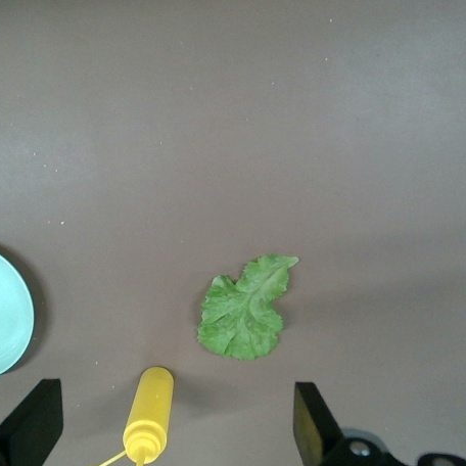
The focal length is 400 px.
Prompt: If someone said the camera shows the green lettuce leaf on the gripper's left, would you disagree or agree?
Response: disagree

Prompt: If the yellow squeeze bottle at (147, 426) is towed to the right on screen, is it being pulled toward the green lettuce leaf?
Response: yes

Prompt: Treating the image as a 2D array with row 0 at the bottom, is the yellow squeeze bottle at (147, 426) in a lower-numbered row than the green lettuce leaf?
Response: yes

